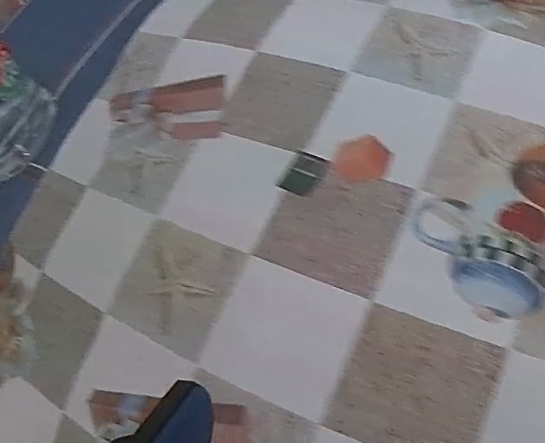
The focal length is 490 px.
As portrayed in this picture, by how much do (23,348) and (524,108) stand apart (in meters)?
0.327

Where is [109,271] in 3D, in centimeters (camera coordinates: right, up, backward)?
(-9.5, -2.7, -27.0)

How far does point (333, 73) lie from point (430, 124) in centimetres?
7.0

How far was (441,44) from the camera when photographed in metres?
0.271

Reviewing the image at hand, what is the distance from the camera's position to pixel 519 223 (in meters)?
0.212

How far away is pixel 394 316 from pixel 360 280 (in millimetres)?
24

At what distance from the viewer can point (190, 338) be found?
0.778ft

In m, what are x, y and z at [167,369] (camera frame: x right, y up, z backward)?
(-0.055, -0.072, -0.233)

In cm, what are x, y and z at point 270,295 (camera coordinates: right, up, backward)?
(-0.1, -3.6, -23.4)

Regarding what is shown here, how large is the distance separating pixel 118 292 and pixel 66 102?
18.1 cm

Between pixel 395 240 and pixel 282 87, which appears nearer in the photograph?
pixel 395 240

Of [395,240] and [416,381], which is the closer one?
[416,381]

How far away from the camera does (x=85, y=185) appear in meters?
0.308

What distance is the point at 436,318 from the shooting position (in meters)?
0.206

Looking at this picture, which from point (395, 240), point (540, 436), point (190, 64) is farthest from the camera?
point (190, 64)

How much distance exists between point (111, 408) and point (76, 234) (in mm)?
110

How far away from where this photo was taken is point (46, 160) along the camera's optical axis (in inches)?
13.12

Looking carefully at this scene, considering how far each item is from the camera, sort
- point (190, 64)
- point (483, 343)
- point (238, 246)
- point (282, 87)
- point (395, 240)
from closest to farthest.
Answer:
point (483, 343), point (395, 240), point (238, 246), point (282, 87), point (190, 64)

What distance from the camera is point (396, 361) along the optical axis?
0.202 metres

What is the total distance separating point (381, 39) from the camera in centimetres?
28.5

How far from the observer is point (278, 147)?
0.272 meters

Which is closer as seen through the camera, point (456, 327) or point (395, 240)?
point (456, 327)

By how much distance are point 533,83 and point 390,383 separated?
0.608ft
